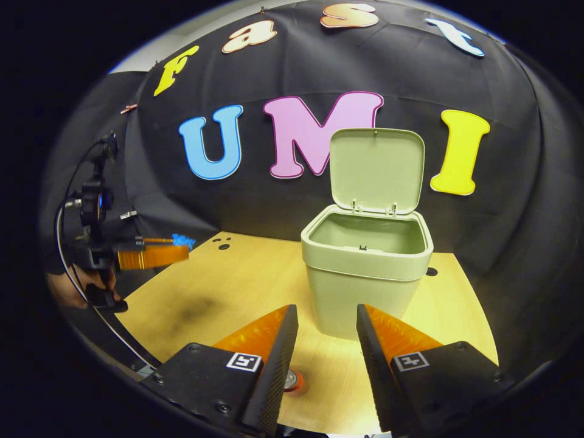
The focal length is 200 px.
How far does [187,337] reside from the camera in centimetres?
36.5

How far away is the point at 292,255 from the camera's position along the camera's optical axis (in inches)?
28.87

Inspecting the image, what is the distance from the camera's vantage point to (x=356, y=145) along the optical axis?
1.150ft

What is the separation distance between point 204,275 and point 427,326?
28.69 inches

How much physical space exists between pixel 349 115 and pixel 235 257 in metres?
0.704

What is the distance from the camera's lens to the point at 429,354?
0.049m

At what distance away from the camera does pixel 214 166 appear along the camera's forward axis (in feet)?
2.222

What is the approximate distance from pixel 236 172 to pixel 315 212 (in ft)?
1.107

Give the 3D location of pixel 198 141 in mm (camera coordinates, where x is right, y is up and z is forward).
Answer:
(-376, 333, 629)

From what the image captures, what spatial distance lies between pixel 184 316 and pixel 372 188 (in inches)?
25.46

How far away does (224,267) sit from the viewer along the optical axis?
0.699m

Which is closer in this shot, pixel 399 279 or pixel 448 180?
pixel 399 279

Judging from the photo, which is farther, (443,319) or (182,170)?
(182,170)

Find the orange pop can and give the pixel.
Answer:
(294, 381)

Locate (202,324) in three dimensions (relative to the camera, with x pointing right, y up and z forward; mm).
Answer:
(-266, -319, 419)

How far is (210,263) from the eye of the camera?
0.737 m

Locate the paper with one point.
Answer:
(183, 240)

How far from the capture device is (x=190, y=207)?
0.910 metres

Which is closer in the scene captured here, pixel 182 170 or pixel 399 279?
pixel 399 279
